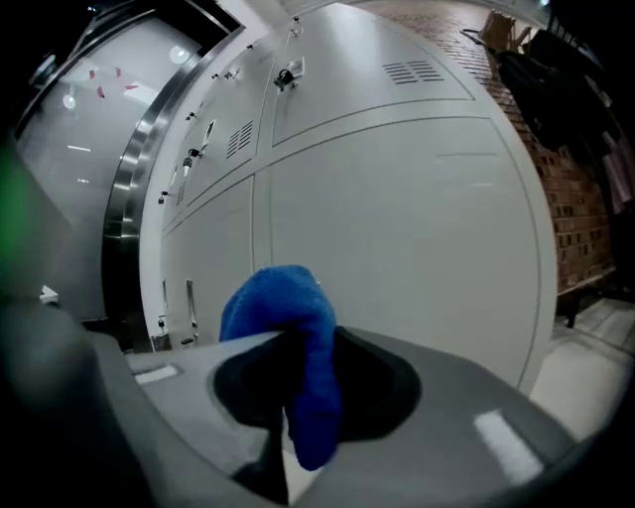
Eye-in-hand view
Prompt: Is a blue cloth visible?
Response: Yes.

